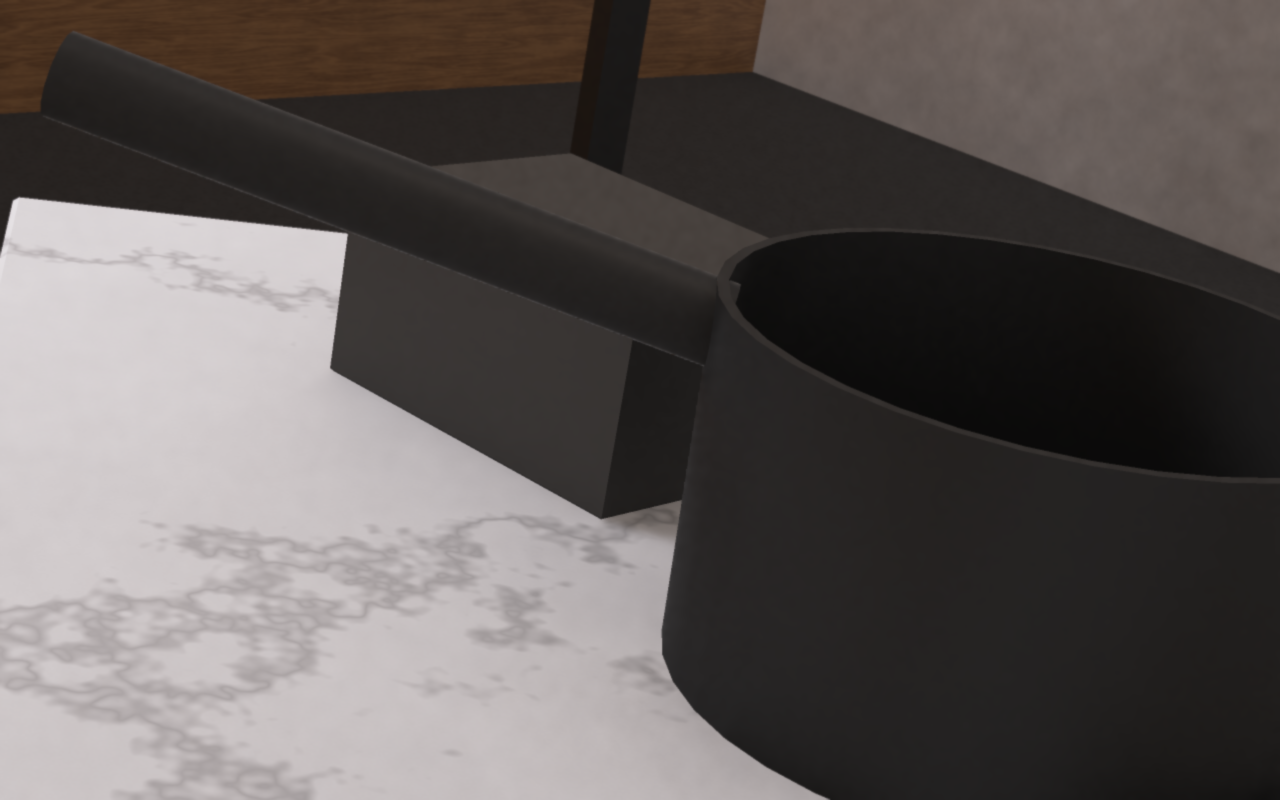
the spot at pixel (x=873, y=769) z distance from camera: 56.5cm
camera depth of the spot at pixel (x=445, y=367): 73.9cm
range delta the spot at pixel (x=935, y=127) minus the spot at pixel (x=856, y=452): 348.6cm
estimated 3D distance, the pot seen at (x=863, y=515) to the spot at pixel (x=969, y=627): 3.3cm
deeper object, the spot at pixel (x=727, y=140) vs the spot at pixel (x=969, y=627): the spot at pixel (x=727, y=140)
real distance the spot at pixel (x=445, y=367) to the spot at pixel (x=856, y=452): 21.9cm
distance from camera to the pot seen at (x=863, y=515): 55.0cm
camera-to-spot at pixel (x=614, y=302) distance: 60.3cm
